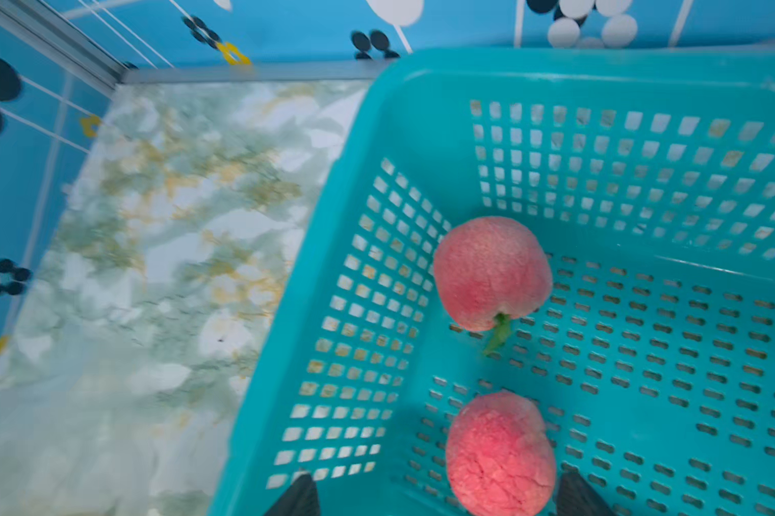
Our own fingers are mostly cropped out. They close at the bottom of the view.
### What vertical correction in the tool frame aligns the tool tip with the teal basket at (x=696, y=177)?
6.3 centimeters up

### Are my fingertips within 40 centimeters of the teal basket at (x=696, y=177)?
yes

